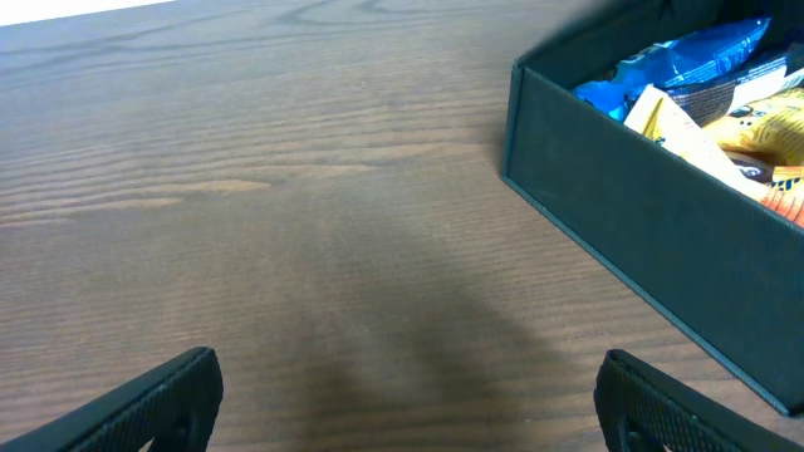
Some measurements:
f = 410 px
left or right from the gripper to the yellow wrapper at (760, 131): Right
hand move to the glossy blue snack packet at (687, 60): Right by 175 mm, up by 55 mm, forward by 199 mm
the yellow wrapper at (760, 131) axial distance ahead of gripper: 161 mm
Wrist-cam up/down from the gripper's centerline toward the yellow wrapper at (760, 131): Up
